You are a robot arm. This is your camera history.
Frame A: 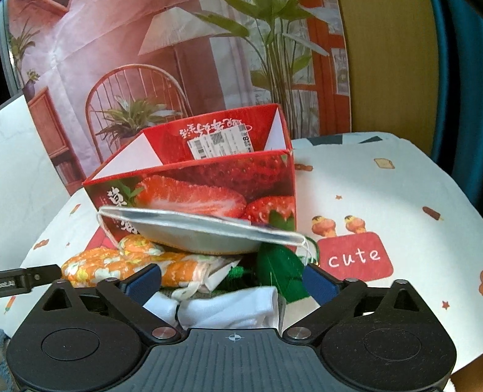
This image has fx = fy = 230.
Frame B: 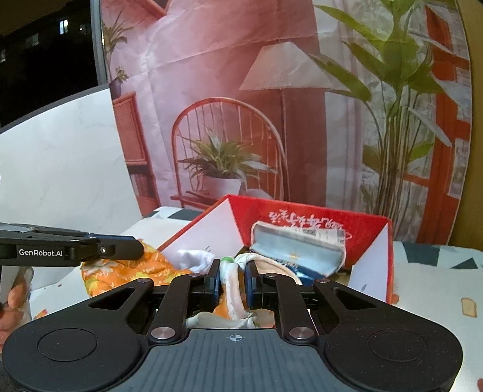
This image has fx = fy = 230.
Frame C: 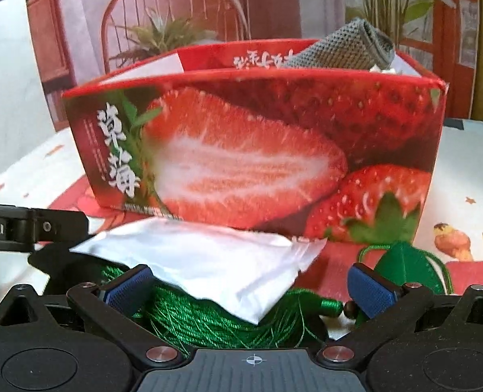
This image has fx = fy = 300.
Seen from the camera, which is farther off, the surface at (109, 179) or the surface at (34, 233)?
The surface at (109, 179)
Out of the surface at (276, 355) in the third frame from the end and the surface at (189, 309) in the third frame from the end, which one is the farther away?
The surface at (189, 309) in the third frame from the end
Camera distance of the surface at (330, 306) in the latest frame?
0.147 metres
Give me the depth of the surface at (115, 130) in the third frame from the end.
0.755 metres
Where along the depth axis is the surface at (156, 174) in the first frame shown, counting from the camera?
0.276 metres
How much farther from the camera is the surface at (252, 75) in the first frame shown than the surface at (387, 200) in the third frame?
0.437 metres
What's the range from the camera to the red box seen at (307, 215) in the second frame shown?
0.402 metres
